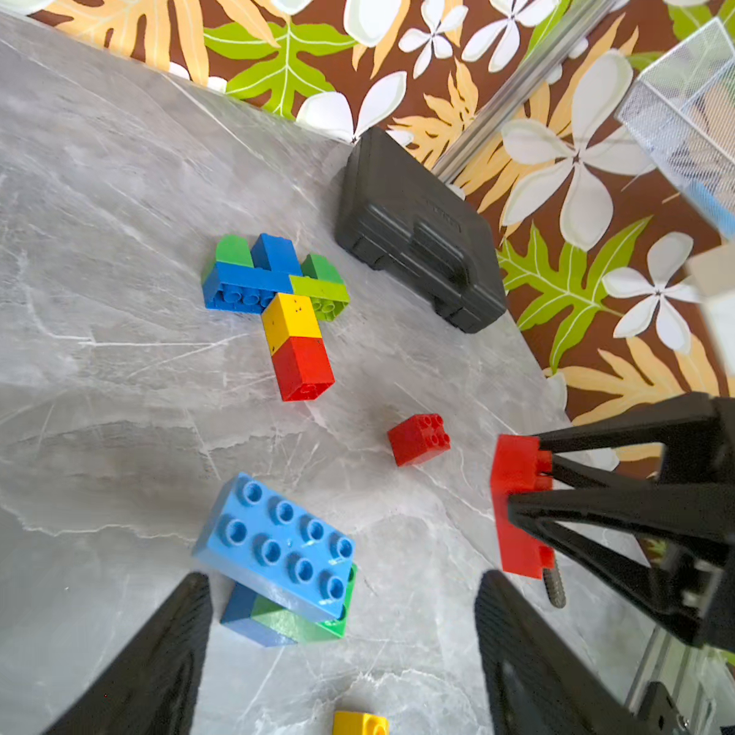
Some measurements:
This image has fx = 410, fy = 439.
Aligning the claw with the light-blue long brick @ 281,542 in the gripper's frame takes 0.025 metres to the left and 0.050 metres down.
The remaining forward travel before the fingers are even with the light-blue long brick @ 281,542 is 0.058 metres.
